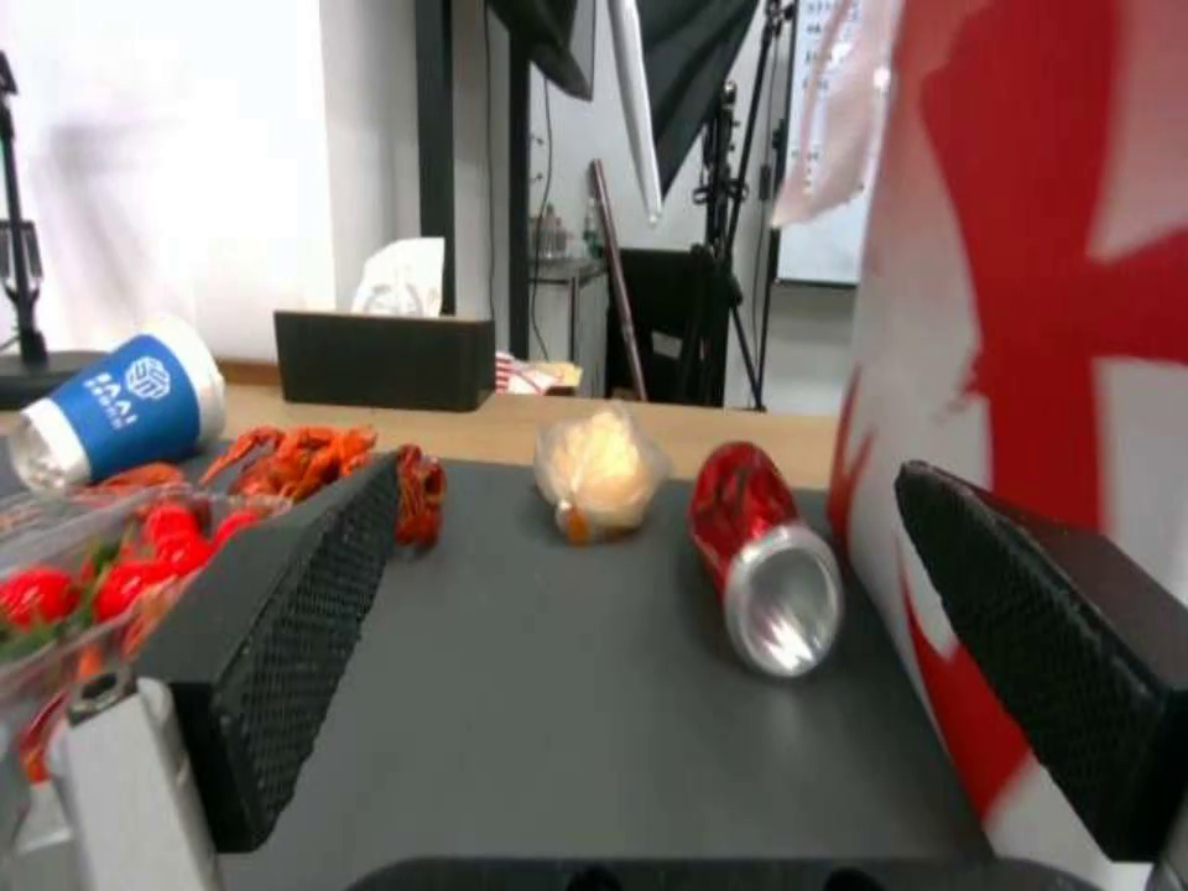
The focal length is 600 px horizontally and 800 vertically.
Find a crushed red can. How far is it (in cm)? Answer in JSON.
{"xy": [774, 571], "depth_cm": 28.6}
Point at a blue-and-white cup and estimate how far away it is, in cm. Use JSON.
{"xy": [146, 404], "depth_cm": 46.1}
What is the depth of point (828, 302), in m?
2.654
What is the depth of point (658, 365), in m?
2.751
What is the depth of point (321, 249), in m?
0.763
